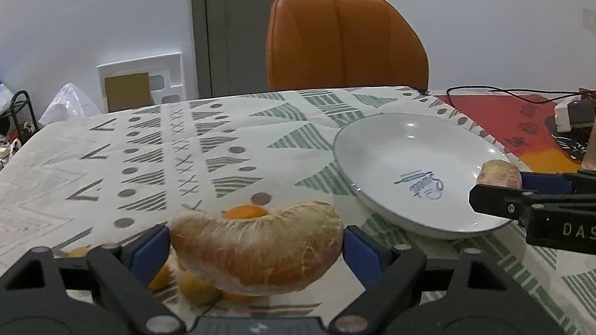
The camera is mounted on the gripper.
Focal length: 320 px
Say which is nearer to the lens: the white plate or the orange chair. The white plate
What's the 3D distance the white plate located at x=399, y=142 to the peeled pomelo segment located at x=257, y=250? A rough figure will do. Approx. 278 millimeters
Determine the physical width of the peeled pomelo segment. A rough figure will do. Approx. 35 millimeters
